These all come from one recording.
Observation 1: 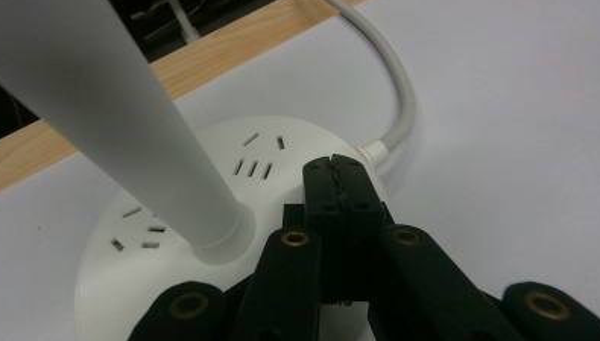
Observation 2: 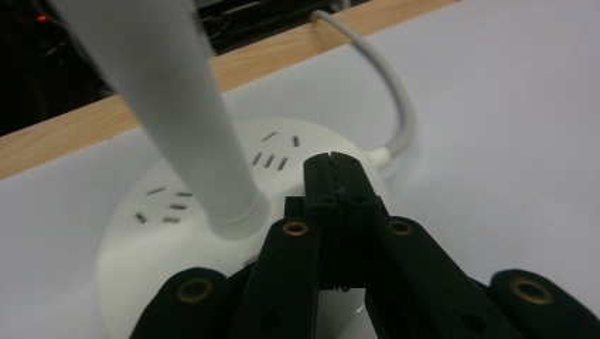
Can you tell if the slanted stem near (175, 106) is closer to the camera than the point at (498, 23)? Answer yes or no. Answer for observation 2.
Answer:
Yes
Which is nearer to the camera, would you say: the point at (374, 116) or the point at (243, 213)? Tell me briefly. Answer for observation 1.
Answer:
The point at (243, 213) is nearer.
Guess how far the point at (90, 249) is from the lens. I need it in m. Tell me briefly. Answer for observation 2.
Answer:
Looks like 0.159m.
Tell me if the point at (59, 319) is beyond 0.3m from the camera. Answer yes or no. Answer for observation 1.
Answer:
No
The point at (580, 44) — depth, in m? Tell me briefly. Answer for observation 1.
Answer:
About 0.172m.
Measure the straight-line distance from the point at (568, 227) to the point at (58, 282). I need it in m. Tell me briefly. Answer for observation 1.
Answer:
Roughly 0.223m in a straight line.
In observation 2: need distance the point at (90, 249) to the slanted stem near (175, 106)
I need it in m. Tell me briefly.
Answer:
They're about 0.131m apart.
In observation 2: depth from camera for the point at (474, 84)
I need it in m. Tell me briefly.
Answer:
I'd estimate 0.195m.
